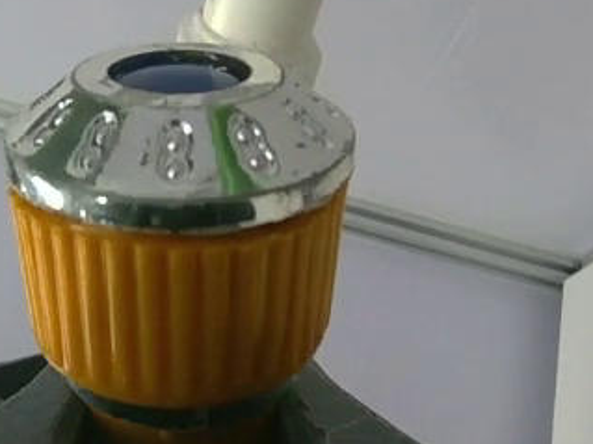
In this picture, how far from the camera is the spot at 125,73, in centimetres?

It's about 9.0 cm away.

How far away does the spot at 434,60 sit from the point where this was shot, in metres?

Roughly 0.663 m from the viewpoint.

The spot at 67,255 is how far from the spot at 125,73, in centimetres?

I'd say 2.4 cm.

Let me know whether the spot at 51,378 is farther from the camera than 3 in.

Yes

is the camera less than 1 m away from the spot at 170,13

Yes

